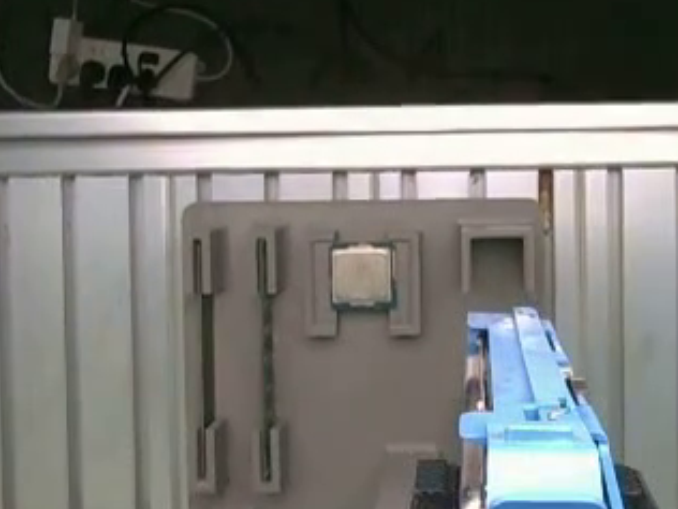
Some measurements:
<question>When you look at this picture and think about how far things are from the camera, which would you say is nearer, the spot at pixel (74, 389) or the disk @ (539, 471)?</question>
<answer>The disk @ (539, 471)</answer>
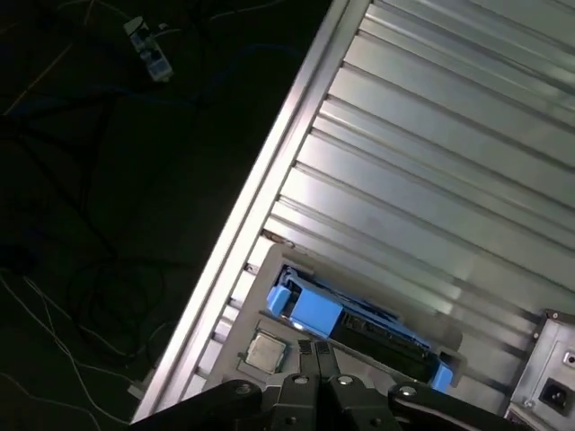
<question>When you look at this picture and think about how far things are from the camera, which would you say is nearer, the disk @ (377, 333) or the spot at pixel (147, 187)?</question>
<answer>The disk @ (377, 333)</answer>
